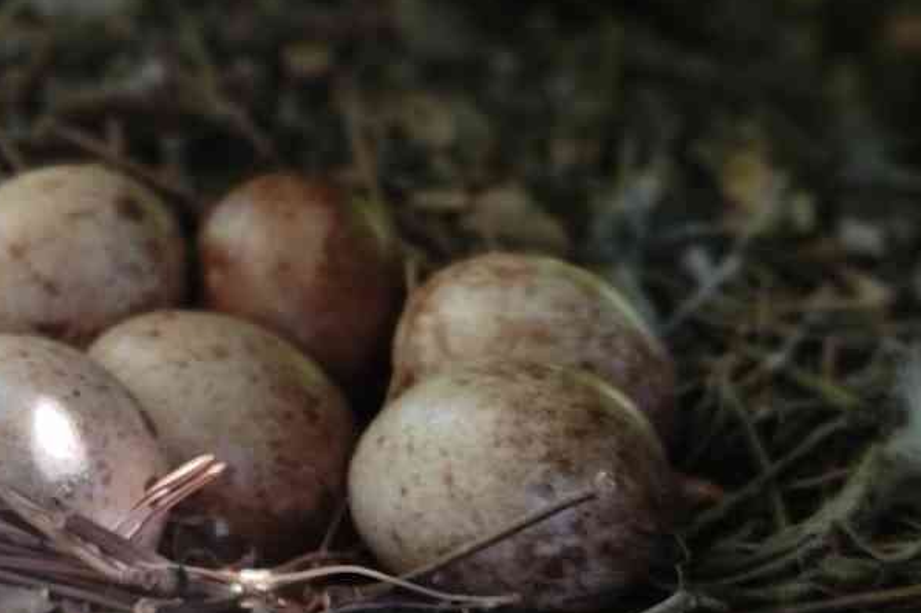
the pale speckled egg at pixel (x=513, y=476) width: 2.8 centimetres
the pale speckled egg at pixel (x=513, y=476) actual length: 4.0 centimetres
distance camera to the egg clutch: 29.1 centimetres
